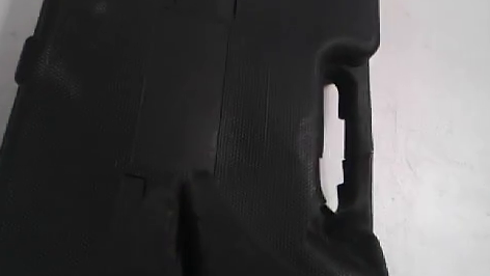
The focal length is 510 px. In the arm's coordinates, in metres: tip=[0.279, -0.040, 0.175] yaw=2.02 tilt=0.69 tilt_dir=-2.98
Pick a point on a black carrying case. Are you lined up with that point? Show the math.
Black carrying case: at (295, 54)
Spot straight below the gripper: (104, 242)
Offset right in the picture ≈ 0.106 m
Offset up in the picture ≈ 0.110 m
Picture right, in the arm's axes = (cos(yaw), sin(yaw)) = (cos(2.02), sin(2.02)) = (-0.434, 0.901)
Picture up, in the arm's axes = (-sin(yaw), cos(yaw)) = (-0.901, -0.434)
Move = offset right × picture right + offset up × picture up = 0.106 × (-0.434, 0.901) + 0.110 × (-0.901, -0.434) = (-0.145, 0.048) m
Goal = tip + move = (0.279, -0.040) + (-0.145, 0.048) = (0.134, 0.008) m
Distance to move = √((-0.145)² + 0.048²) = 0.153 m
Lined up (within 0.02 m)? 0.153 ≥ 0.02, so no
